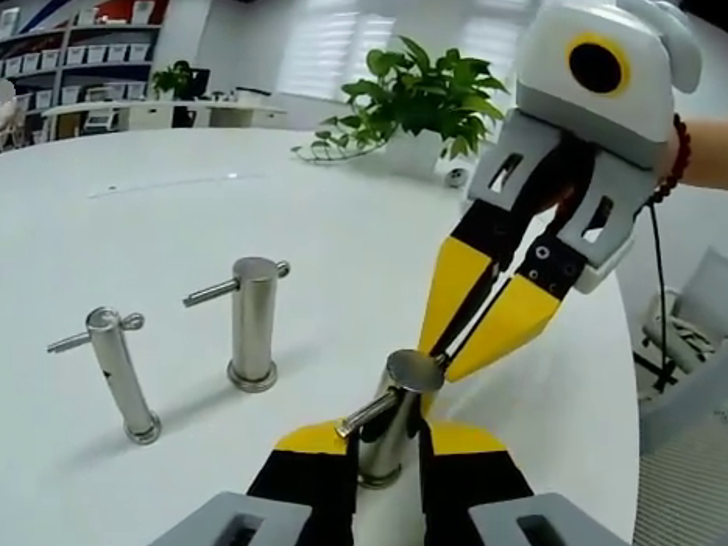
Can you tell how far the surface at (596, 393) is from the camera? 199 millimeters
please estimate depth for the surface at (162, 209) 308 millimeters
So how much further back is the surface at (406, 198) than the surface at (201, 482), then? 468 millimeters
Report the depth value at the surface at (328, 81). 3094 millimeters
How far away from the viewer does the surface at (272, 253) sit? 281 millimeters
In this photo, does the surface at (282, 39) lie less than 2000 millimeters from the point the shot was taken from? no
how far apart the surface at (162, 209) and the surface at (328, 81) 3413 millimeters
